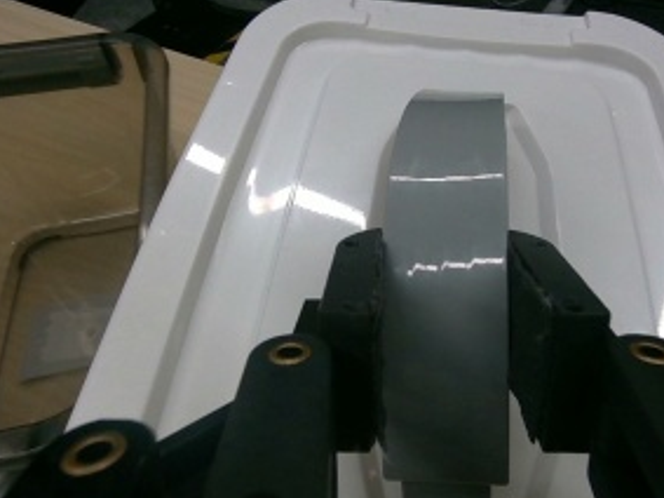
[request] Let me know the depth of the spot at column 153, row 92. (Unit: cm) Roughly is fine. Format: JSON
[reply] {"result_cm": 30}
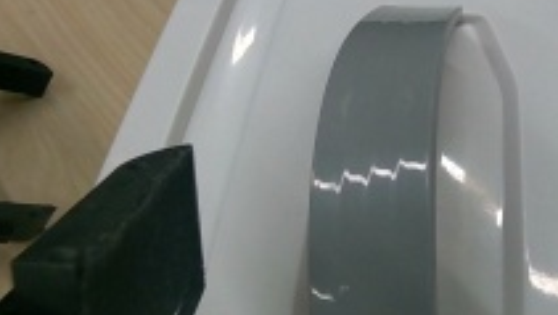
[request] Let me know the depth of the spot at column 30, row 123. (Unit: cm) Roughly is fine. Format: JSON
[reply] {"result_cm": 36}
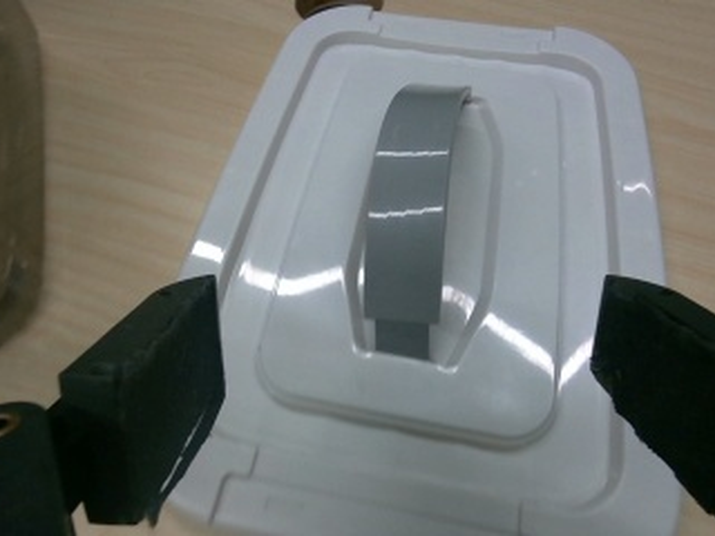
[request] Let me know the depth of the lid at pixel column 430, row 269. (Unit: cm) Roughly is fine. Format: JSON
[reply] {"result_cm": 14}
